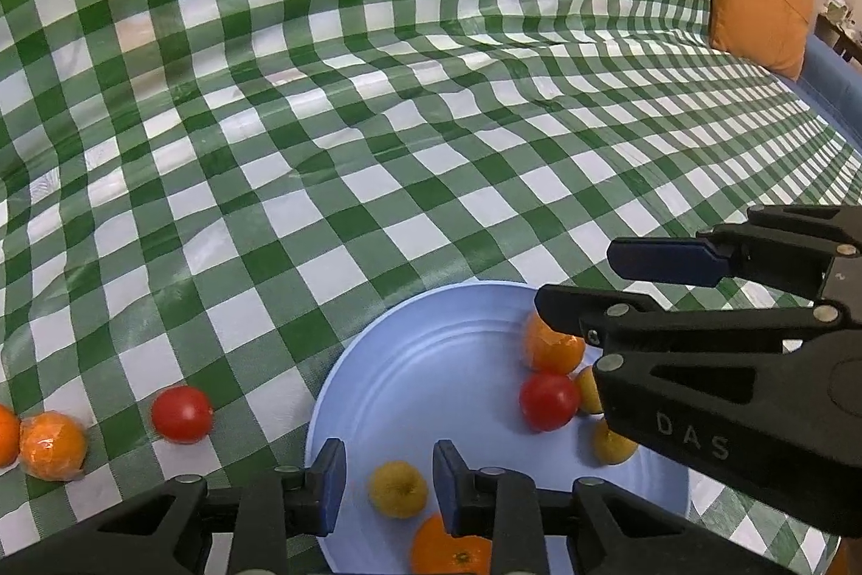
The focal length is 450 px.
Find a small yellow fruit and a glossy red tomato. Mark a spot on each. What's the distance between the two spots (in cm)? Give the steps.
Small yellow fruit: pixel (398, 487), depth: about 20.0 cm
Glossy red tomato: pixel (547, 397), depth: about 21.8 cm
Gap in the image plane: about 8.5 cm
Depth gap = 21.8 - 20.0 = 1.8 cm
Straight-line distance = sqrt(gap in the image plane^2 + depth gap^2) = sqrt(8.5^2 + 1.8^2) = 8.7 cm
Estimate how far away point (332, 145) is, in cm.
32.7
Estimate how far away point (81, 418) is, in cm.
21.7
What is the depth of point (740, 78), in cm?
55.3
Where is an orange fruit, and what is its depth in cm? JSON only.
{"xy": [435, 553], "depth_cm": 17.5}
